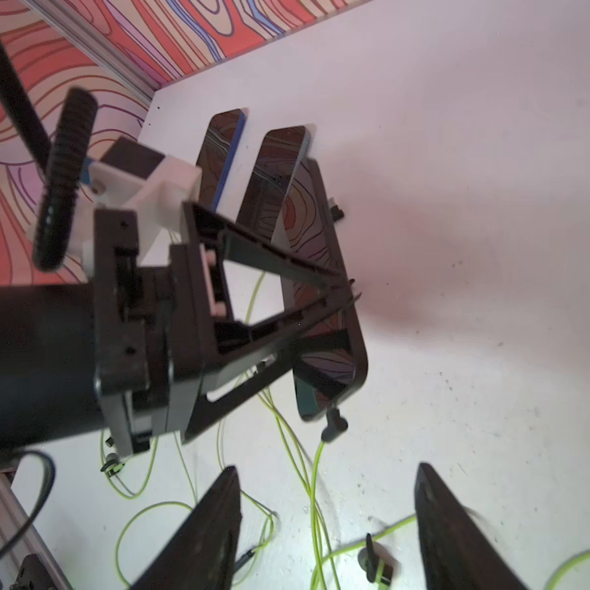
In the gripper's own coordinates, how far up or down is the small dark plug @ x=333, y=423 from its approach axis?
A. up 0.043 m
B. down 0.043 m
B.
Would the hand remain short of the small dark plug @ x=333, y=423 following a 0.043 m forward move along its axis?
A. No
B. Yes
B.
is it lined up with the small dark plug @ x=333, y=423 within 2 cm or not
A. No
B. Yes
A.
